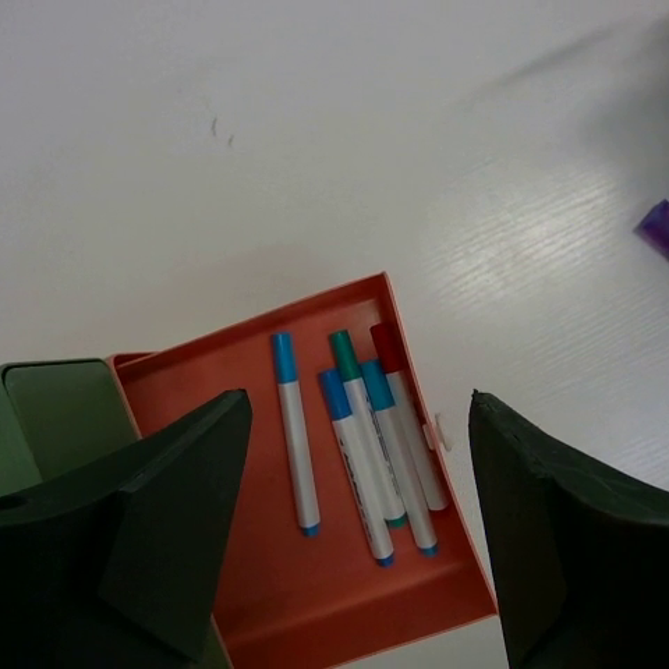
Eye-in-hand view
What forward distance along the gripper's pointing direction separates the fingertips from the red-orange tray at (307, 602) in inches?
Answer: 0.2 inches.
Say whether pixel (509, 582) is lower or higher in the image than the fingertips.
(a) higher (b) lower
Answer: b
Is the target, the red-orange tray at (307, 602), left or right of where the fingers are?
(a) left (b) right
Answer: a
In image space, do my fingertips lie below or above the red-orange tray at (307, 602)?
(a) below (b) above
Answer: b
